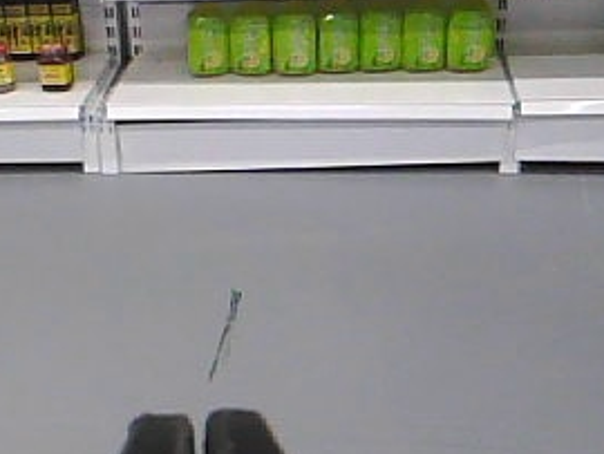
Point x=121, y=5 — depth (centimeters)? Roughly is fine.
Answer:
Estimated at 275 cm.
From where this photo was taken, how far away is point x=300, y=70 (centimeters)? Roughly is fine.
Answer:
Looks like 258 cm.
Is point x=325, y=412 farther from the camera than point x=388, y=220, or is it the other way around?
Answer:
Point x=388, y=220 is the farther one.
How far from the camera would you say point x=97, y=209 is (centimeters)? Roughly is fine.
Answer:
Somewhere near 235 cm.
How far off is point x=220, y=334 from whoever took this picture (centimeters)? Roughly is fine.
Answer:
Roughly 189 cm from the viewpoint.
Point x=573, y=220 — depth (centimeters)? Roughly is fine.
Answer:
It's 227 cm away.
I need the actual distance from point x=388, y=220 to point x=300, y=70, not the on-screen one. Report lengths in centimeters. Roughly is fine.
Answer:
The distance is about 50 cm.
Point x=573, y=220 from point x=97, y=209, distance (centimeters)? Roughly is fine.
Answer:
Around 98 cm, point to point.
